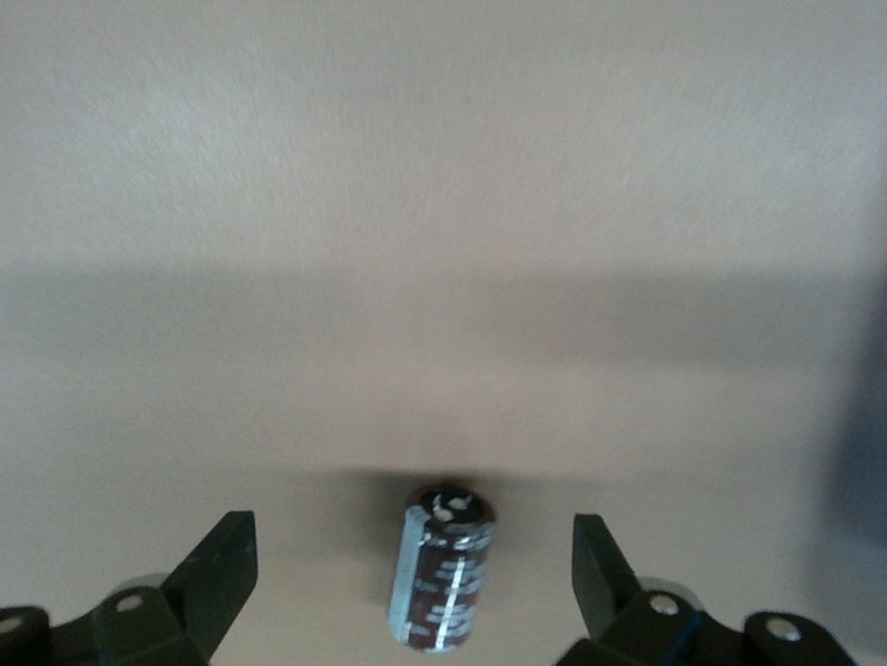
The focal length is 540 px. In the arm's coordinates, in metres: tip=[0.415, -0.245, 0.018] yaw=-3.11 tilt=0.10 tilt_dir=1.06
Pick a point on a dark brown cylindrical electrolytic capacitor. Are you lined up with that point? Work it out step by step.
Dark brown cylindrical electrolytic capacitor: at (451, 523)
Where the gripper would land: (414, 538)
Gap right in the image ≈ 0.011 m
Gap up in the image ≈ 0.004 m
Image right, in the arm's axes = (cos(yaw), sin(yaw)) = (cos(-3.11), sin(-3.11)) = (-1.000, -0.032)
Image up, in the arm's axes = (-sin(yaw), cos(yaw)) = (0.032, -1.000)
Move = gap right × image right + gap up × image up = 0.011 × (-1.000, -0.032) + 0.004 × (0.032, -1.000) = (-0.011, -0.004) m
New position = tip + move = (0.415, -0.245) + (-0.011, -0.004) = (0.404, -0.249) m
Distance to move = √((-0.011)² + (-0.004)²) = 0.012 m
Lined up (within 0.02 m)? 0.012 < 0.02, so yes
